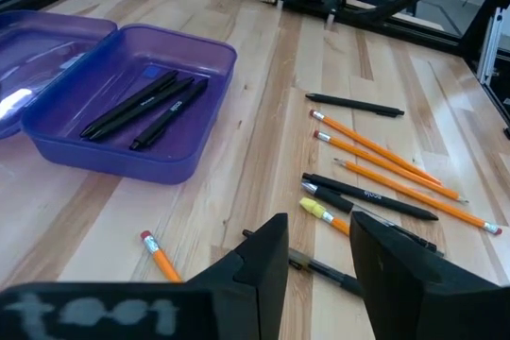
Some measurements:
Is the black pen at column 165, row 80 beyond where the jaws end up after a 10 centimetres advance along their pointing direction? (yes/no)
yes
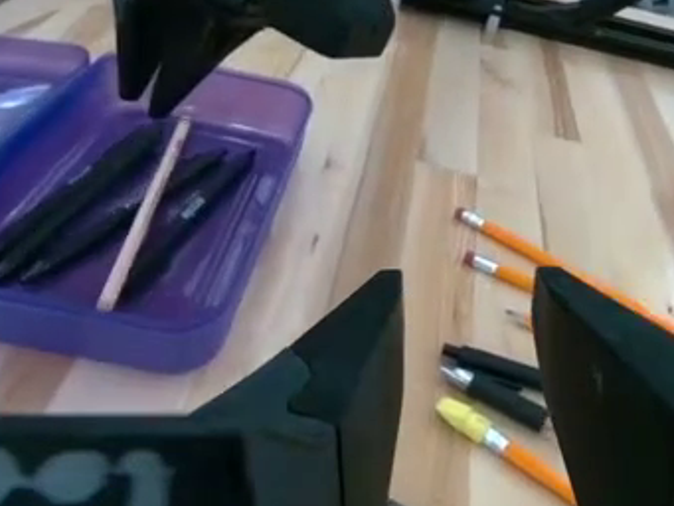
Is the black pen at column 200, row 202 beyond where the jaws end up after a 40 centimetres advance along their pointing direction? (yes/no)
no
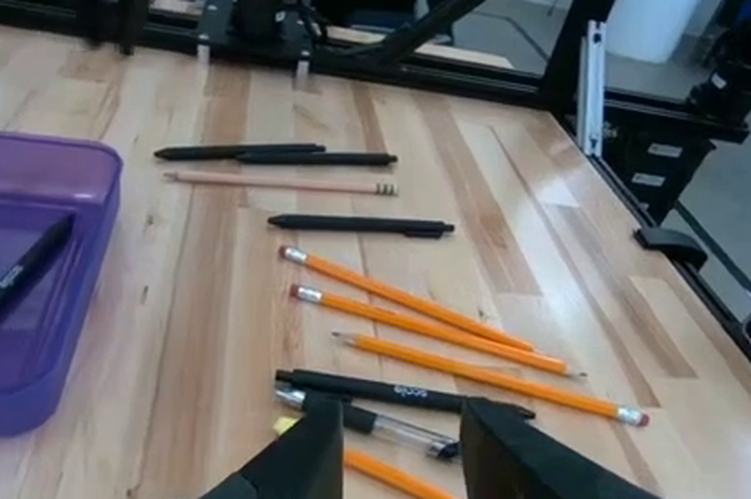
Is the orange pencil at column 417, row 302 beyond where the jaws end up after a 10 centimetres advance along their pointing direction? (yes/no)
yes
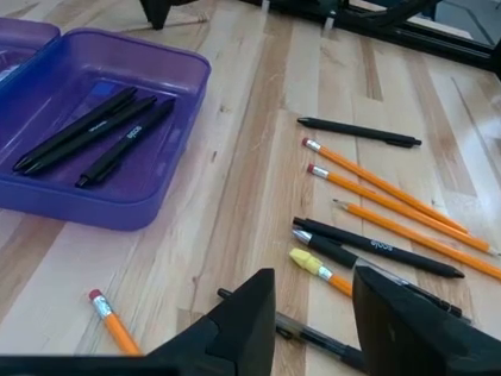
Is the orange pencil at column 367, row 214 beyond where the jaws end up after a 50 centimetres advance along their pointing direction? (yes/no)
no
